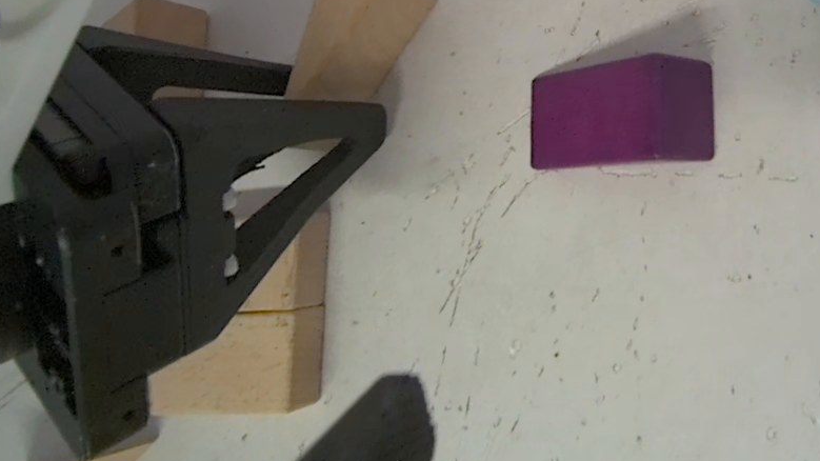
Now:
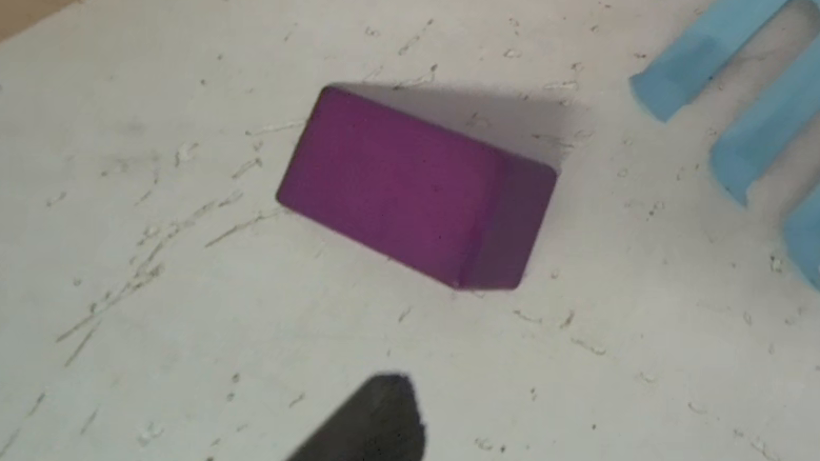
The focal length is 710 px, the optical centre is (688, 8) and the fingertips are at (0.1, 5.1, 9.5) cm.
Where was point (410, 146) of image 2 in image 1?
[595, 85]
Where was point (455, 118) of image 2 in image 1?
[620, 57]
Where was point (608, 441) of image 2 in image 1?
out of view
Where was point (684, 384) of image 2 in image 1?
out of view
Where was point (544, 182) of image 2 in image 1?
[703, 75]
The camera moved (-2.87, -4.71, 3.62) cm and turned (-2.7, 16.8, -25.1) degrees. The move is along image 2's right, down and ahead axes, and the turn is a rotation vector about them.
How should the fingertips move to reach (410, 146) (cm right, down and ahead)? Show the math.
Match in image 1: (595, 85)
Lens distortion: small
With the camera's turn undone = (595, 85) rotated by (2.7, -16.8, 25.1) degrees = (356, -41)
Disparity in y = -41 - 146 = -187 px
Pixels from centre = -41 - 8 = -49 px
Depth = (focal length × move down - pixels from centre × move ahead) / disparity = (710 × (-4.71) - (-49) × 3.62) / (-187) = (-3344.1 - (-177.38)) / (-187) = -3166.72 / (-187) = 16.9 cm
Right of the camera ≈ -6.6 cm
Down from the camera ≈ 3.1 cm
Offset = (right, down, depth) - fingertips = (-6.6, 3.1, 16.9) - (0.1, 5.1, 9.5) = (-6.7, -2.0, 7.4) cm
Would the fingertips close on that exact spot? no
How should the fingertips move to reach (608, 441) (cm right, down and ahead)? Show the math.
Match in image 1: out of view, so can't triangulate
Depth ≈ 17.5 cm
Right of the camera ≈ -2.0 cm
Down from the camera ≈ 10.0 cm
Offset = (right, down, depth) - fingertips = (-2.0, 10.0, 17.5) - (0.1, 5.1, 9.5) = (-2.1, 4.9, 8.0) cm
Would the fingertips close on that exact spot? no
